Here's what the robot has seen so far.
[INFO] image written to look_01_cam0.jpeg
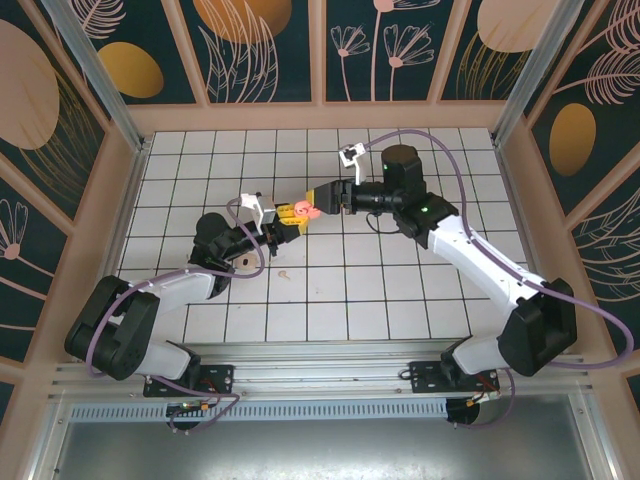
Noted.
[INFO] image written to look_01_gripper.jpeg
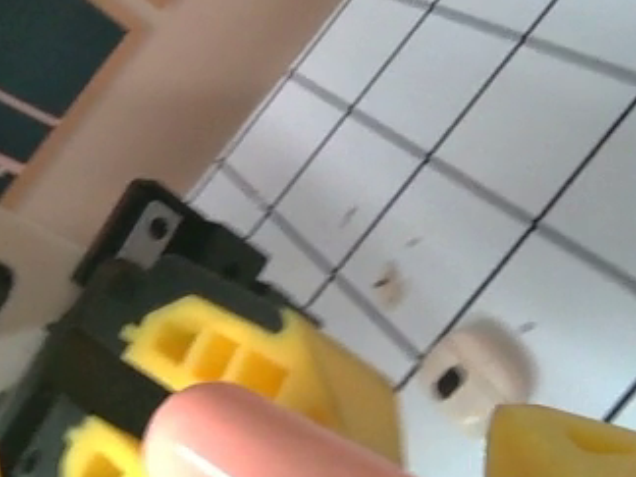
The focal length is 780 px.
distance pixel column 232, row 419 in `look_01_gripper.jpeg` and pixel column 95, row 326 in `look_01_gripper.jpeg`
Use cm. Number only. 6.9
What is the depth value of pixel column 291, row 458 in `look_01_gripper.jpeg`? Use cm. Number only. 11.5
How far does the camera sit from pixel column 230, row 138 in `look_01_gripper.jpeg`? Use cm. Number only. 69.6
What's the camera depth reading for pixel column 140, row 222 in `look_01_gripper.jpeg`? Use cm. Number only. 20.2
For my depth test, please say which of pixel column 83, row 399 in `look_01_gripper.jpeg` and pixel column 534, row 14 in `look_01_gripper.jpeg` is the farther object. pixel column 534, row 14 in `look_01_gripper.jpeg`
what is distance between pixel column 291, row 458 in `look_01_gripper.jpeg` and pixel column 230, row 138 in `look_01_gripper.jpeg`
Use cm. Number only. 59.9
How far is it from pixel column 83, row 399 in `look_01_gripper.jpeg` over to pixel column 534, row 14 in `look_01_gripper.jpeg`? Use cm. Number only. 44.3
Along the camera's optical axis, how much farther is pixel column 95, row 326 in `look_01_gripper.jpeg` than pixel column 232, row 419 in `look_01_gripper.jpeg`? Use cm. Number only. 5.7
